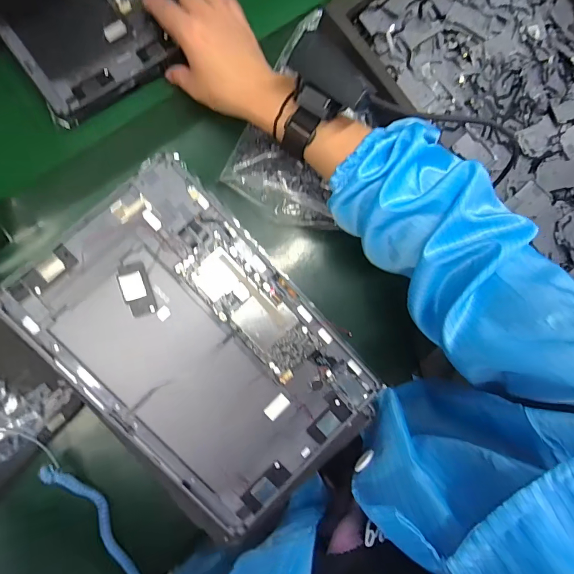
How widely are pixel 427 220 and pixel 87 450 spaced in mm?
391

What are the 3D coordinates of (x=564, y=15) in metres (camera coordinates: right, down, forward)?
(0.320, -0.314, 0.435)

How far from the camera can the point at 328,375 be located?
1.002ft

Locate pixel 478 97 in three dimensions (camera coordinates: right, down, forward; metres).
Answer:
(0.198, -0.196, 0.390)

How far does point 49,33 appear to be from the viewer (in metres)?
0.373

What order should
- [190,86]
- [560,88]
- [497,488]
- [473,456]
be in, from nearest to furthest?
[497,488] → [473,456] → [190,86] → [560,88]

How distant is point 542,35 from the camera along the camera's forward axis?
0.405m

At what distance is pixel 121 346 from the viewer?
0.284m

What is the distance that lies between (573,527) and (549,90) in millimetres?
427

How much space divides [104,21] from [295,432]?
0.429m

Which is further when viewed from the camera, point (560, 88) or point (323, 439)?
point (560, 88)

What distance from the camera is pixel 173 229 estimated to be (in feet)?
0.949

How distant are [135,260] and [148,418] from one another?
0.394 ft

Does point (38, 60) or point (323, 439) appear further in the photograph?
point (38, 60)

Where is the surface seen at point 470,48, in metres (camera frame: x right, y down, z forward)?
(0.188, -0.245, 0.388)

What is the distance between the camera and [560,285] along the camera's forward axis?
0.834 ft

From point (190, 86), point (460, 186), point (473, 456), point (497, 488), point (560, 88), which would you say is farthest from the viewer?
point (560, 88)

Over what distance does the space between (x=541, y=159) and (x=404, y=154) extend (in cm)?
20.7

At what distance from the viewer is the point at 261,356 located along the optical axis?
0.297 meters

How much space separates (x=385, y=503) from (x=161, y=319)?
0.201 m

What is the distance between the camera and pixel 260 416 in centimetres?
29.8

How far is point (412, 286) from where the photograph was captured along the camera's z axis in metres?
0.327

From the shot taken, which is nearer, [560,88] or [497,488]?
[497,488]
